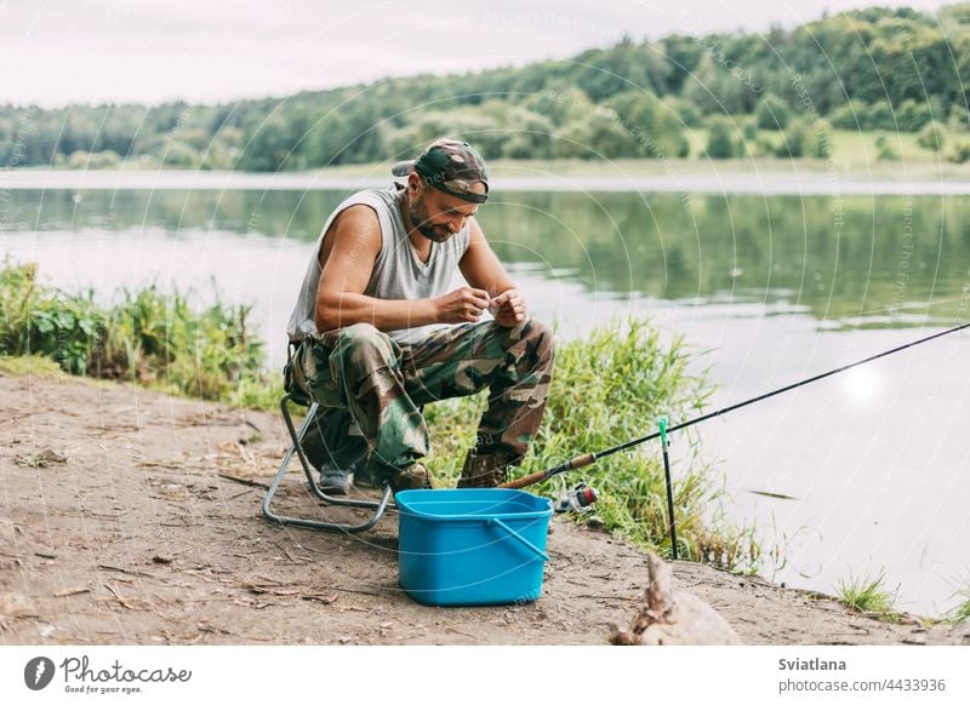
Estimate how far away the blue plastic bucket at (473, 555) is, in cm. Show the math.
Endpoints: (397, 548), (546, 548)
Actual span ≈ 36.9 cm
Span in the image = 546 - 397 = 149 px
Focal length ≈ 1150 px
Depth = focal length * actual span / span in the image = 1150 * 36.9 / 149 = 284.8 cm
